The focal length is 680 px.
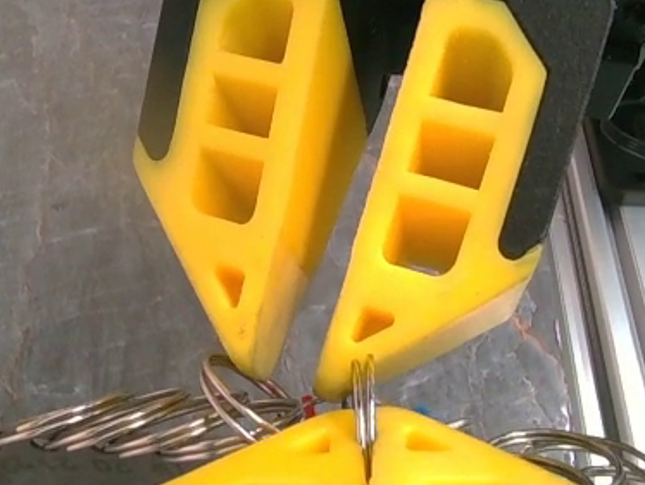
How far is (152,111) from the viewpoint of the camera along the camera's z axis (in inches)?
4.13

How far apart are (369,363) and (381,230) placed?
0.019 m

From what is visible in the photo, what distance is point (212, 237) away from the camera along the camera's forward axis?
103 millimetres

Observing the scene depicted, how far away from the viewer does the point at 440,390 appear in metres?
0.267

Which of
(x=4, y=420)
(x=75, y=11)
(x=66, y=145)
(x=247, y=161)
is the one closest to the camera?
(x=247, y=161)

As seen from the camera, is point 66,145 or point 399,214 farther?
point 66,145

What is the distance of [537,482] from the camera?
0.234ft

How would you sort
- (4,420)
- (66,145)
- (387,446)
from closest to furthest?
1. (387,446)
2. (4,420)
3. (66,145)

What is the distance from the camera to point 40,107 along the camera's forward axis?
0.371m

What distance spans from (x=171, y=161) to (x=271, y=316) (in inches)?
1.12

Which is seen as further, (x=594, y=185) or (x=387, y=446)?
(x=594, y=185)

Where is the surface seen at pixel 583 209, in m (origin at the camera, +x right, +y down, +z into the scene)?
(0.124, -0.016, 0.316)

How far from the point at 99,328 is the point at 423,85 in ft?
0.756

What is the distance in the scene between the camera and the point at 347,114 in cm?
12.3

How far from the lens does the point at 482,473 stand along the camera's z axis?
7.4cm

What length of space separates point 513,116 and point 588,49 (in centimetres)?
1.4

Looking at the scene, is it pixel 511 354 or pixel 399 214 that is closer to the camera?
pixel 399 214

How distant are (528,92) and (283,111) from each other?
0.115 ft

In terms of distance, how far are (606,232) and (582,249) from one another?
15 mm

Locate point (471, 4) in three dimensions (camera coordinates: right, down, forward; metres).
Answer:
(0.021, -0.033, 0.091)

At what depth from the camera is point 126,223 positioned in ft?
1.057

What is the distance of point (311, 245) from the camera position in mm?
119

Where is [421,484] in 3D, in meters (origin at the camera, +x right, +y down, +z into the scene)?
(0.011, 0.025, 0.073)
